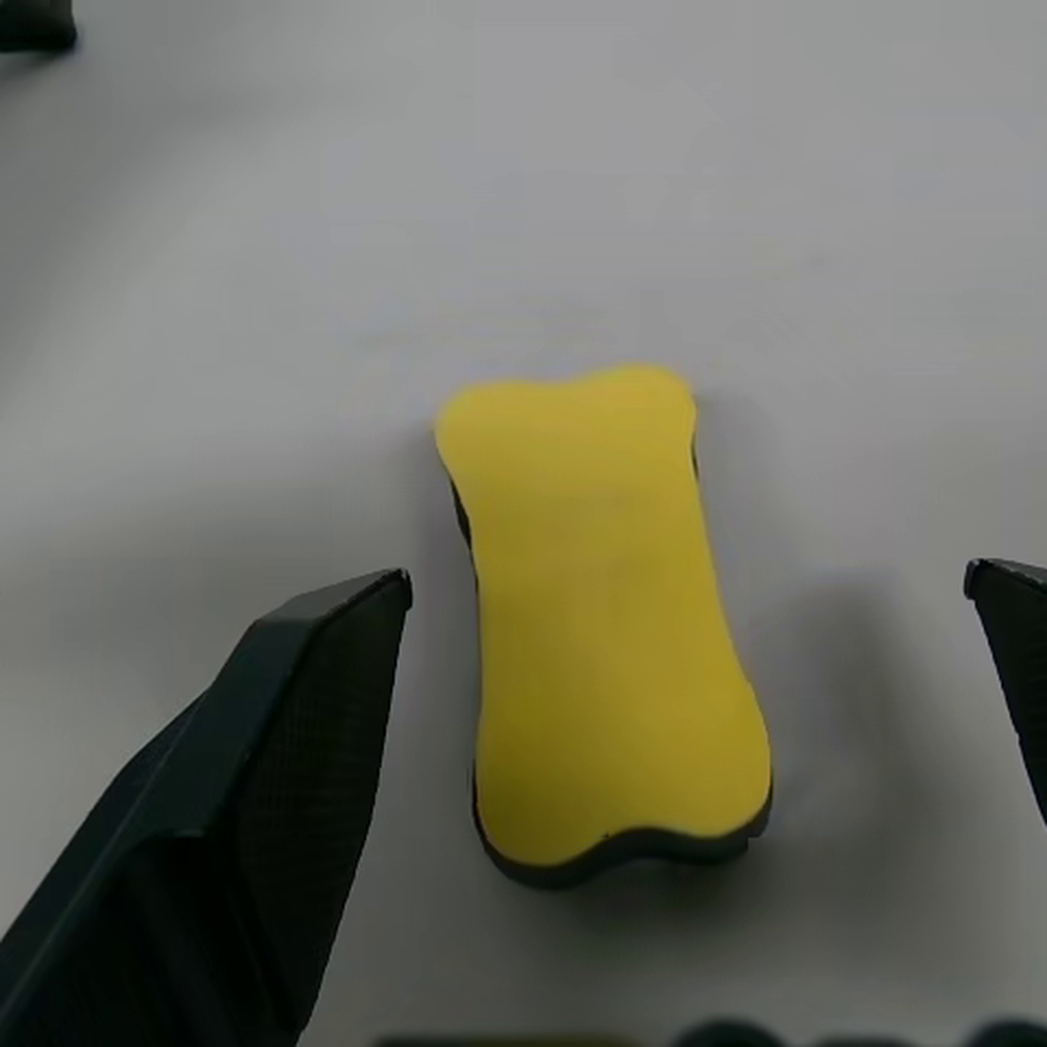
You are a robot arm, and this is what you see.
[request] How wide does the hand have to open to take the yellow eraser?
[reply] ~3.0 cm.
[request] In this picture, how far from the camera is the yellow eraser?
[reply] ~10.5 cm.
